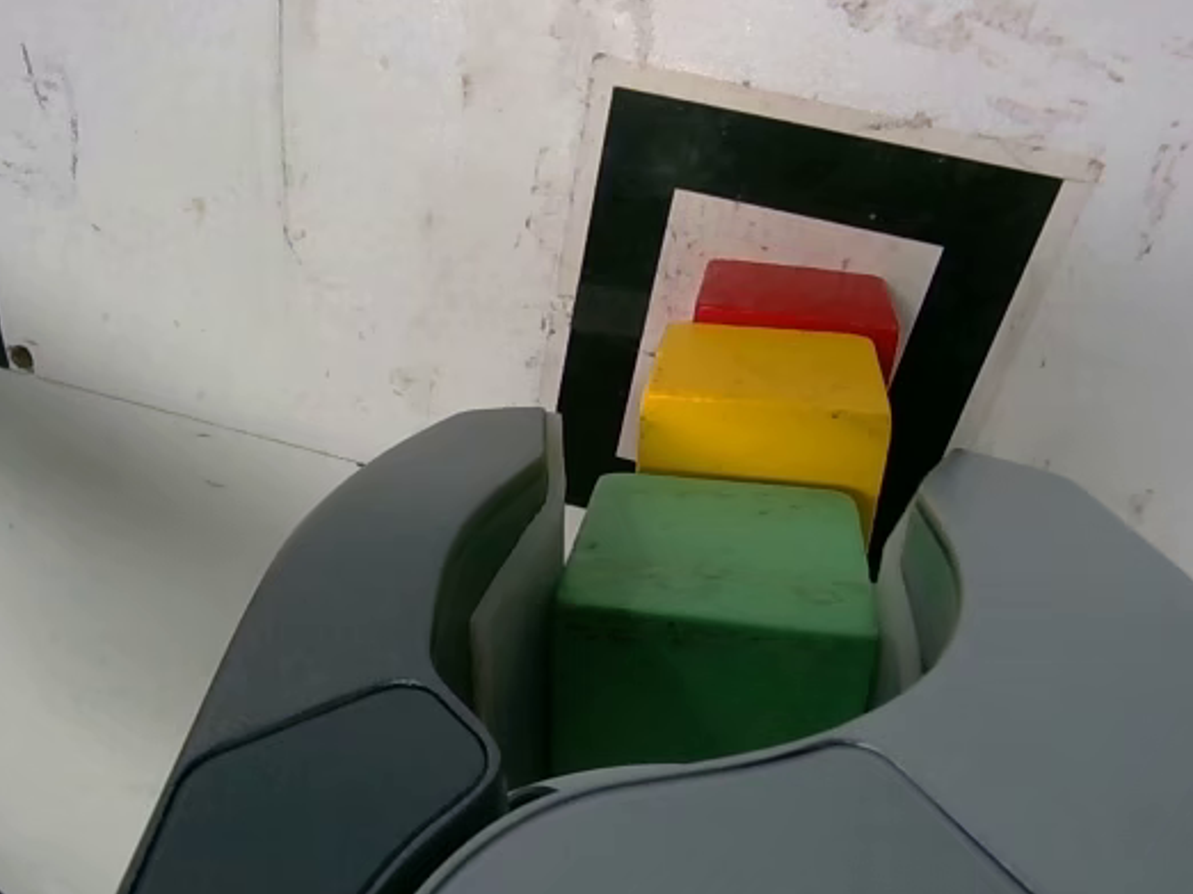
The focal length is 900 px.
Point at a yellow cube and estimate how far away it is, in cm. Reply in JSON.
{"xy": [780, 405], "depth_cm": 14.3}
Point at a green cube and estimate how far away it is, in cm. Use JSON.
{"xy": [700, 661], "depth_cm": 11.2}
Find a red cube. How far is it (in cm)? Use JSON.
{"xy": [764, 296], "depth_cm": 18.7}
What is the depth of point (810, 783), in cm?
6.2
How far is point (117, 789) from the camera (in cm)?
37.3
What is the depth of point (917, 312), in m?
0.206
